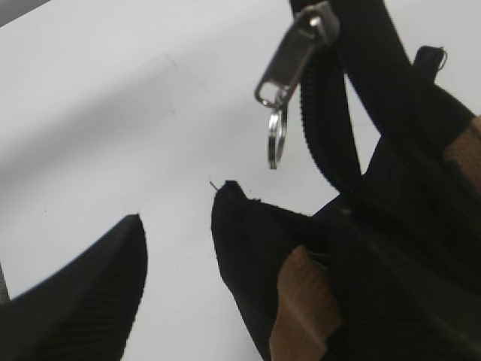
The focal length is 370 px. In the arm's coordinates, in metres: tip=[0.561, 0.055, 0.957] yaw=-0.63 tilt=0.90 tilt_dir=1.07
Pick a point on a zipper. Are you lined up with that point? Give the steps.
Zipper: at (294, 53)
Where the gripper would land if lowered vertically: (247, 258)
Gap right in the picture ≈ 0.021 m
Gap up in the picture ≈ 0.032 m
Picture right, in the arm's axes = (cos(yaw), sin(yaw)) = (cos(-0.63), sin(-0.63)) = (0.808, -0.589)
Picture up, in the arm's axes = (-sin(yaw), cos(yaw)) = (0.589, 0.808)
Move = gap right × picture right + gap up × picture up = 0.021 × (0.808, -0.589) + 0.032 × (0.589, 0.808) = (0.036, 0.013) m
Target = tip + move = (0.561, 0.055) + (0.036, 0.013) = (0.597, 0.068) m
Length of the move = √(0.036² + 0.013²) = 0.038 m
Lined up (within 0.02 m)? 0.038 ≥ 0.02, so no
